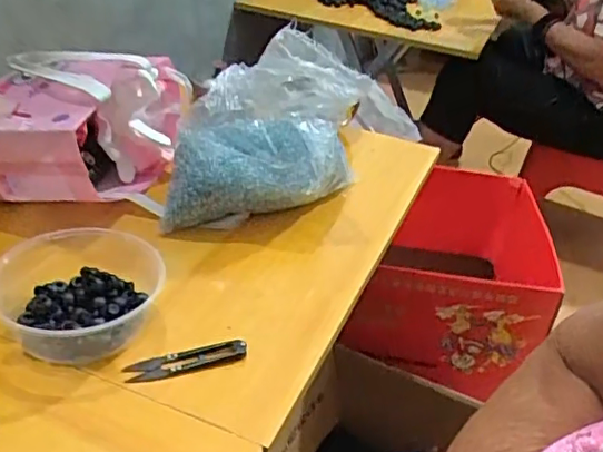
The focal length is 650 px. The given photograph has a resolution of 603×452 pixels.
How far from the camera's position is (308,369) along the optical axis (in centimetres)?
54.6

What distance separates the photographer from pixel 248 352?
56.6cm

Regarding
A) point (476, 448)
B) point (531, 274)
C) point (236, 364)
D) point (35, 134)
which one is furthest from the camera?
point (531, 274)

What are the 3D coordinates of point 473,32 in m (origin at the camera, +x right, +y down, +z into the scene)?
(0.384, -0.431, 1.443)

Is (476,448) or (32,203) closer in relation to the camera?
(476,448)

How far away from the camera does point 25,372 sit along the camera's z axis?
52.7 cm

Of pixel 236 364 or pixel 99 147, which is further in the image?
pixel 99 147

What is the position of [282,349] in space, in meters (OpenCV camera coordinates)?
(-0.017, 0.110, 0.577)

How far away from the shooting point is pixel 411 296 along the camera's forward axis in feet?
3.151

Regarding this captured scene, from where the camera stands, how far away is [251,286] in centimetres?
65.1

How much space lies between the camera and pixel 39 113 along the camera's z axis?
0.661 meters

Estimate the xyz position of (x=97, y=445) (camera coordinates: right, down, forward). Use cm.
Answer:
(-15.0, 16.2, 47.6)

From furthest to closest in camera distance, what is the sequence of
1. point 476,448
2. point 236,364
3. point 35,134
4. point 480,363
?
point 480,363 > point 35,134 > point 236,364 > point 476,448

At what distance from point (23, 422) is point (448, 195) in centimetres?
88.6

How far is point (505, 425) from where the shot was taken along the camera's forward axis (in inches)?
12.78

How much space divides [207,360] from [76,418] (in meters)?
0.114

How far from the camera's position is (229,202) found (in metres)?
0.700

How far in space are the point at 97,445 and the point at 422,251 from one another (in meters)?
0.891

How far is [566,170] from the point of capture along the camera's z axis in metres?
1.542

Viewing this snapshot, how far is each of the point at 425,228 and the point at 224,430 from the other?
0.812 metres

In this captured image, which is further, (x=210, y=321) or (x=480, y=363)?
(x=480, y=363)

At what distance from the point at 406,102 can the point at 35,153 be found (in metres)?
2.171

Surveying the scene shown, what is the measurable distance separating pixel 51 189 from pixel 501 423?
0.523 meters
